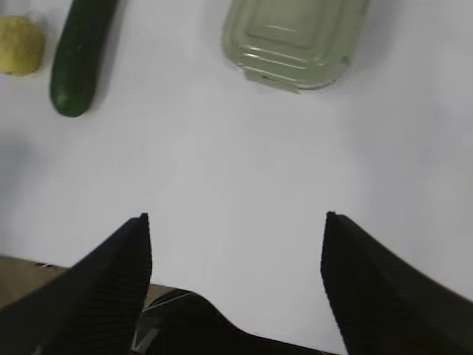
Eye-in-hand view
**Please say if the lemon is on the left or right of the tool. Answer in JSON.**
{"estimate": "left"}

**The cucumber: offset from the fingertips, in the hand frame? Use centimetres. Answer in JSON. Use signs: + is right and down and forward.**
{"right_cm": -15.6, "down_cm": -1.1, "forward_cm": 28.7}

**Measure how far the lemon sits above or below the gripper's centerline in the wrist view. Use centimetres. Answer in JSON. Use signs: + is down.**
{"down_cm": -3.4}

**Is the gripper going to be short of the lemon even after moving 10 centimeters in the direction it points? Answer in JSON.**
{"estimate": true}

